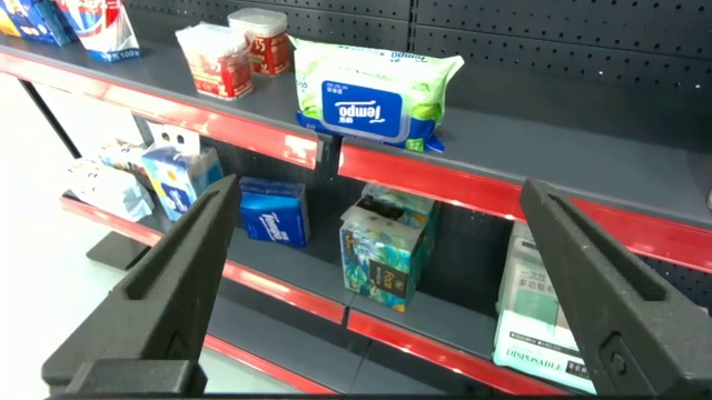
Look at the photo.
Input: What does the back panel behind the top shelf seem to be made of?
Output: Perforated dark metal
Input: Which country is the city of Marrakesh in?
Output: Morocco
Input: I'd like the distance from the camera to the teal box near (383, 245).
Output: It's roughly 58.7 centimeters from the lens.
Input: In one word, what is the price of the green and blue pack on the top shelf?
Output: Unknown
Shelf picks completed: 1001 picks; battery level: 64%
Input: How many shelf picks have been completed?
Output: 1001 picks have been completed.
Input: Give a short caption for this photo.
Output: Gripper facing shelves of packaged goods
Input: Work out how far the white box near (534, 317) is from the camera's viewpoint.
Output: Looks like 62.3 centimeters.
